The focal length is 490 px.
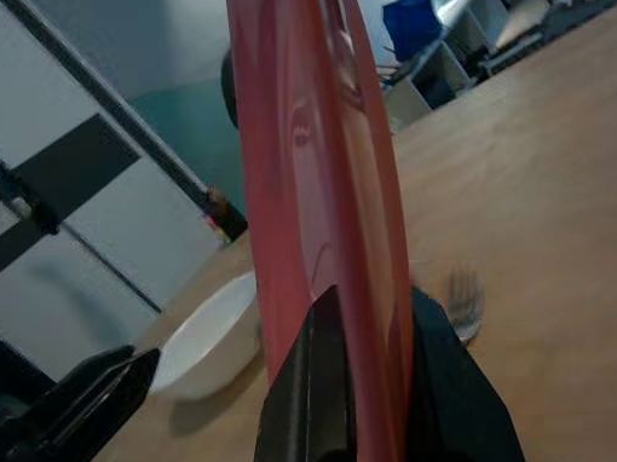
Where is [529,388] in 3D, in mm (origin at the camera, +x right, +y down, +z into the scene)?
(93, 66, 205)

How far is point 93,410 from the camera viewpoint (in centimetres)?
23.5

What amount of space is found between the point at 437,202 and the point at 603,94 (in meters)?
0.143

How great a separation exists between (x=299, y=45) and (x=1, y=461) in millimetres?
233

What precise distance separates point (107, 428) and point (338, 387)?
0.652ft

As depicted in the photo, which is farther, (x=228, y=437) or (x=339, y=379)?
(x=228, y=437)

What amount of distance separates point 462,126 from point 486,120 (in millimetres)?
38

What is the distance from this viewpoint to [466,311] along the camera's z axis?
0.270 meters

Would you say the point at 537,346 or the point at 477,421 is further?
the point at 537,346

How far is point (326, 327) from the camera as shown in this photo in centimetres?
8.1

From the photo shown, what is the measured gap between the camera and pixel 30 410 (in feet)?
0.782

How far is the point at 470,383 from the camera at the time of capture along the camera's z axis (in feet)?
0.235

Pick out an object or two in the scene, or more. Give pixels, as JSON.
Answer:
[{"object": "plate", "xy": [324, 168]}]

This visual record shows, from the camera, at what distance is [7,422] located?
0.221 metres

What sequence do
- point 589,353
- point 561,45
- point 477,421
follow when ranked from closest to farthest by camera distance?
point 477,421 → point 589,353 → point 561,45

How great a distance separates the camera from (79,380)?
24.7 cm

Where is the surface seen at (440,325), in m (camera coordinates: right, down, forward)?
(0.022, 0.016, 0.081)

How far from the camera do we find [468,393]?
0.229 ft
